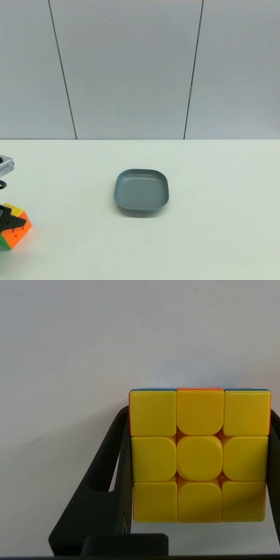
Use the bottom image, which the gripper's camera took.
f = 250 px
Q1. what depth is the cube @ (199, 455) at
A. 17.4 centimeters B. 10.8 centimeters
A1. B

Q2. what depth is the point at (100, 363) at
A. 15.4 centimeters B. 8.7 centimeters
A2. A

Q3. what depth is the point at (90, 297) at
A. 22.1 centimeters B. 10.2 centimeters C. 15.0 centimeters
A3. C

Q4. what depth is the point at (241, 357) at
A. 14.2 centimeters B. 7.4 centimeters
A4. A

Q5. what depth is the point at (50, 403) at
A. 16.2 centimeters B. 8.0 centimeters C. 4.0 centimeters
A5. A

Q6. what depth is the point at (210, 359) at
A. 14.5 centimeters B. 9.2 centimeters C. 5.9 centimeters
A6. A

